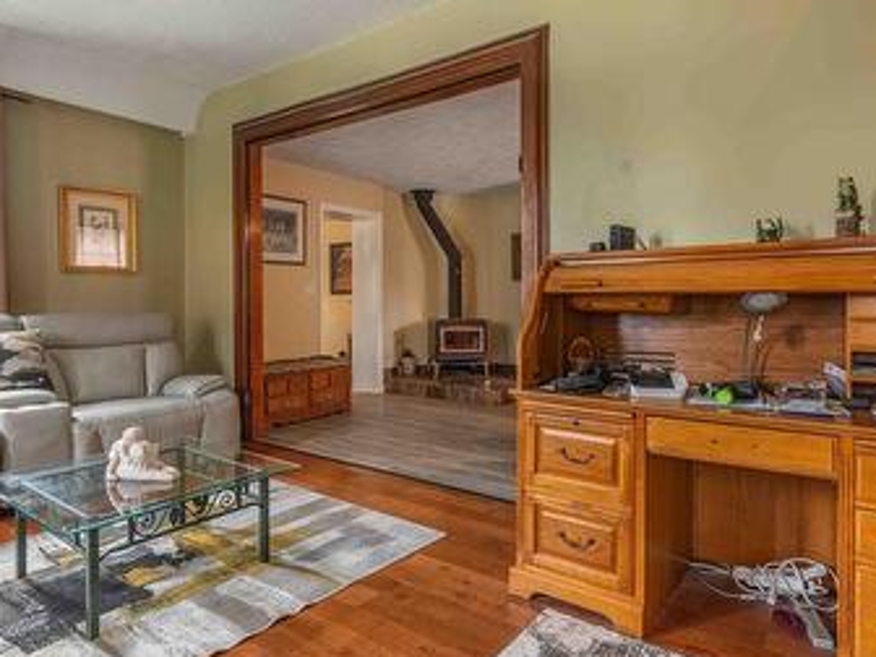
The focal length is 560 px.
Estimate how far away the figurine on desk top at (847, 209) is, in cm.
183.5
